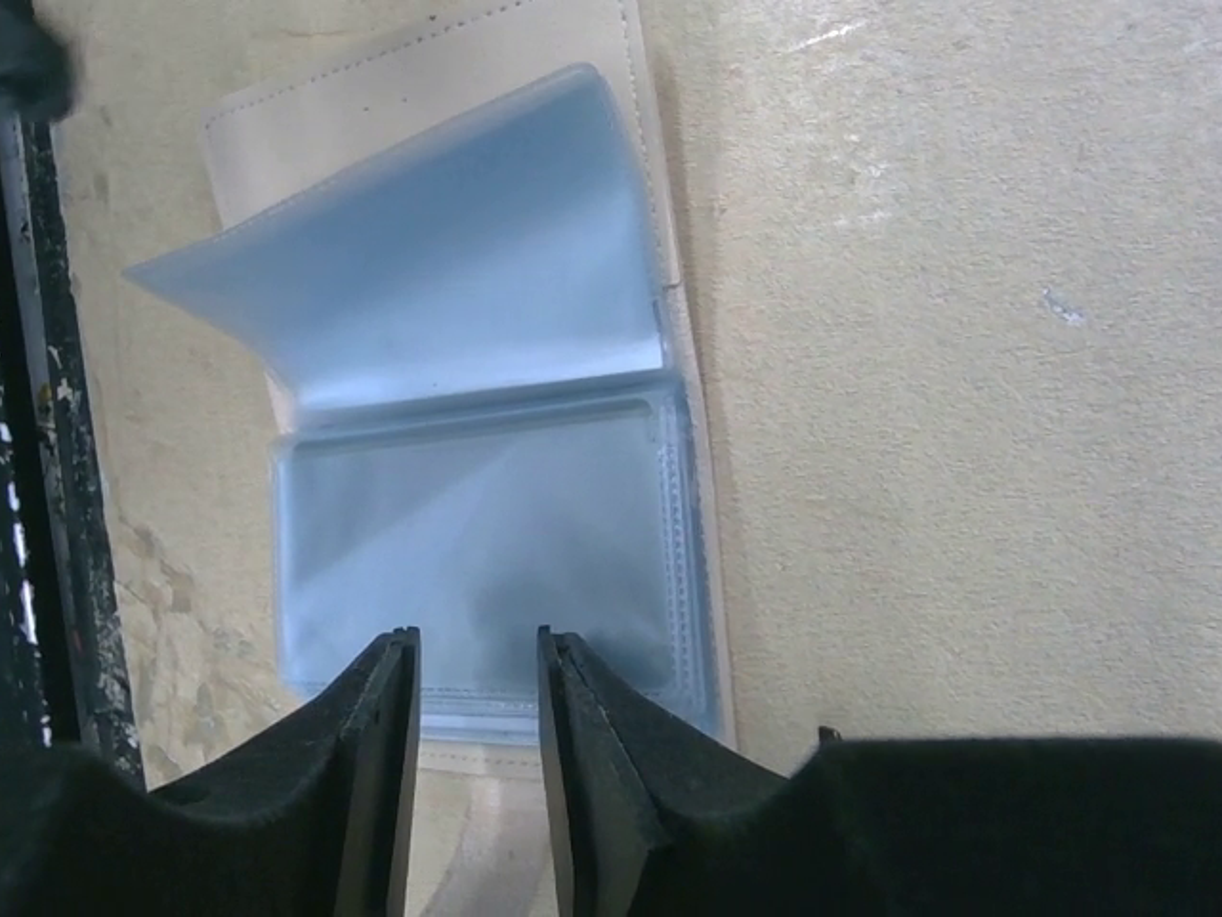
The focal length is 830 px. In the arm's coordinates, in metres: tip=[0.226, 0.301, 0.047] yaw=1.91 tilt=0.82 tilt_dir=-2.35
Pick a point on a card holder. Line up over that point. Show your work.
Card holder: pixel (438, 291)
Where the gripper would land: (523, 592)
Gap right in the image ~ -0.025 m
Gap up in the image ~ 0.062 m
Image right, in the arm's axes = (cos(yaw), sin(yaw)) = (cos(1.91), sin(1.91)) = (-0.333, 0.943)
Image up, in the arm's axes = (-sin(yaw), cos(yaw)) = (-0.943, -0.333)
Move = gap right * image right + gap up * image up = -0.025 * (-0.333, 0.943) + 0.062 * (-0.943, -0.333) = (-0.050, -0.044) m
Goal = tip + move = (0.226, 0.301) + (-0.050, -0.044) = (0.176, 0.257) m
Distance to move = sqrt((-0.050)**2 + (-0.044)**2) = 0.067 m
Already lined up (within 0.02 m)? 0.067 >= 0.02, so no
